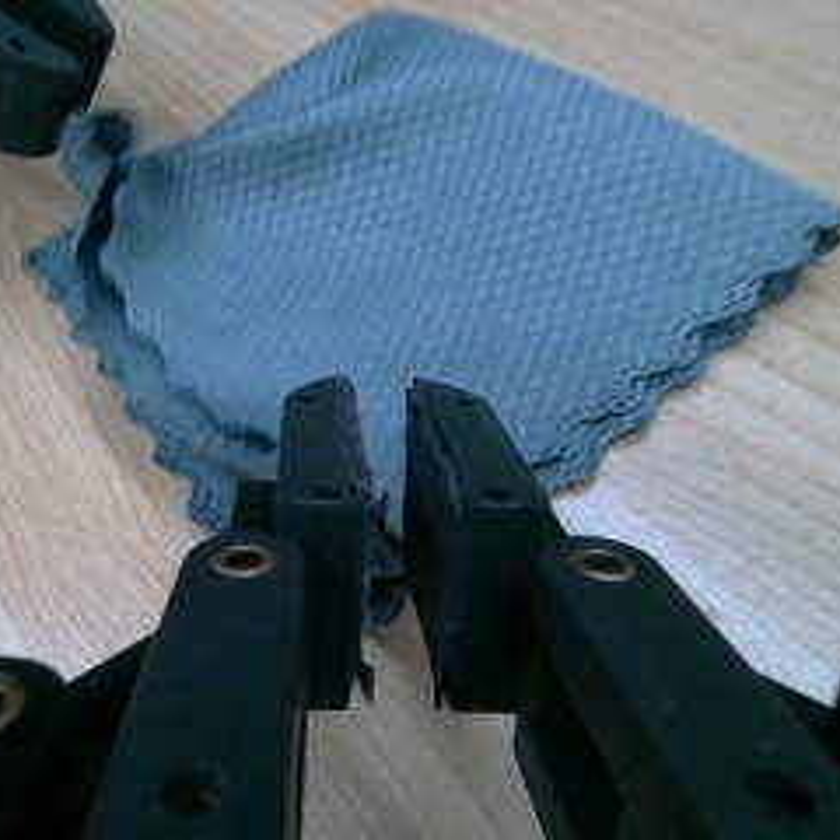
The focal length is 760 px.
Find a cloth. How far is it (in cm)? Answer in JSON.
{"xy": [439, 218], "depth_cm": 15.7}
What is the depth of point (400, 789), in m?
0.105
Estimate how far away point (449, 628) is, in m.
0.075
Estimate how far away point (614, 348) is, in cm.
13.7
